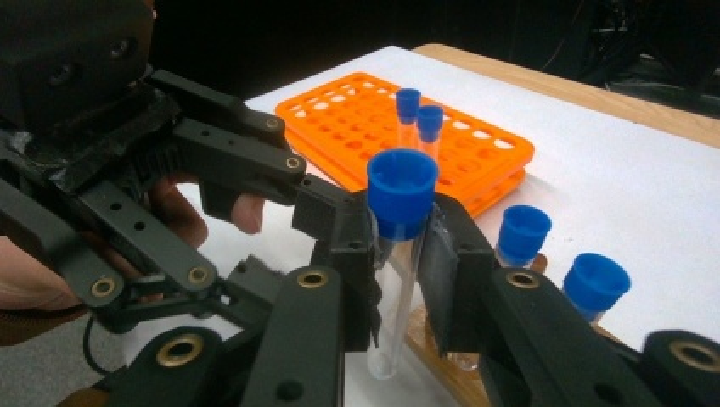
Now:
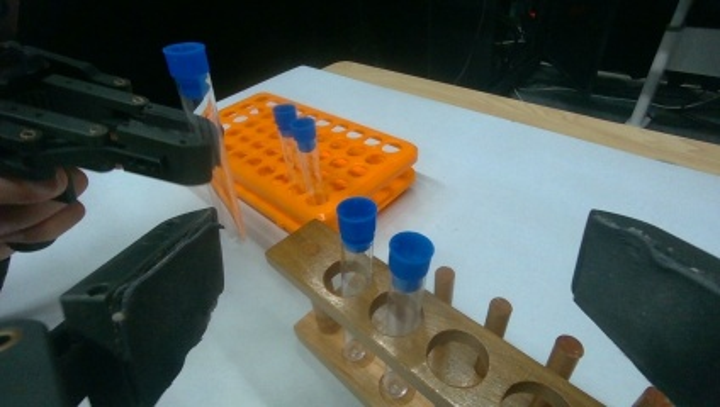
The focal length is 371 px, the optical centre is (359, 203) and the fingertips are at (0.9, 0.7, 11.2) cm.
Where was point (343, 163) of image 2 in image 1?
[451, 156]
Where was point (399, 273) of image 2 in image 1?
[584, 302]
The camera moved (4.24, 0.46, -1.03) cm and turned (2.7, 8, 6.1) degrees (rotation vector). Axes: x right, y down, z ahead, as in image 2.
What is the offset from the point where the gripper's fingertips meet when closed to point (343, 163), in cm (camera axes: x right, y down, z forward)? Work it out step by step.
Same point in image 1: (451, 156)
Lens distortion: small
With the camera's turn undone = (451, 156) rotated by (-2.7, -8, -6.1) degrees = (393, 168)
Shift in x = 393 − 343 = 50 px
Pixels from centre = 393 − 359 = 34 px
Depth = (focal length × move right − pixels from centre × move ahead) / shift = (371 × 4.24 − 34 × (-1.03)) / 50 = (1573.04 − (-35.02)) / 50 = 1608.06 / 50 = 32.2 cm
Right of the camera = (x − centre x) × depth / focal length = (343 − 359) × 32.2 / 371 = -1.4 cm
Down from the camera = (y − centre y) × depth / focal length = (163 − 203) × 32.2 / 371 = -3.5 cm
From the fingertips = (right, down, depth) − fingertips = (-1.4, -3.5, 32.2) − (0.9, 0.7, 11.2) = (-2.3, -4.2, 21.0) cm
If I closed now, would that point be between the fingertips? no
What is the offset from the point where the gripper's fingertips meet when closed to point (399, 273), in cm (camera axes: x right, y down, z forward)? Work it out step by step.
Same point in image 1: (584, 302)
Lens distortion: small
With the camera's turn undone = (584, 302) rotated by (-2.7, -8, -6.1) degrees = (530, 293)
Shift in x = 530 − 399 = 131 px
Pixels from centre = 530 − 359 = 171 px
Depth = (focal length × move right − pixels from centre × move ahead) / shift = (371 × 4.24 − 171 × (-1.03)) / 131 = (1573.04 − (-176.13)) / 131 = 1749.17 / 131 = 13.4 cm
Right of the camera = (x − centre x) × depth / focal length = (399 − 359) × 13.4 / 371 = 1.4 cm
Down from the camera = (y − centre y) × depth / focal length = (273 − 203) × 13.4 / 371 = 2.5 cm
From the fingertips = (right, down, depth) − fingertips = (1.4, 2.5, 13.4) − (0.9, 0.7, 11.2) = (0.5, 1.8, 2.2) cm
If I closed now, would that point be between the fingertips? no
